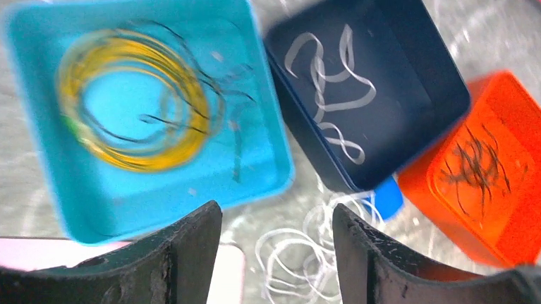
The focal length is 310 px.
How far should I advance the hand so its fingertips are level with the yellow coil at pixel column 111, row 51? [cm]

17.0

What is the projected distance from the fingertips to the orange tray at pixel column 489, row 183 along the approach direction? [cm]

17.0

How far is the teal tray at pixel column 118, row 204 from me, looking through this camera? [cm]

27.7

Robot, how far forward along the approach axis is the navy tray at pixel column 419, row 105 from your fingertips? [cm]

22.7

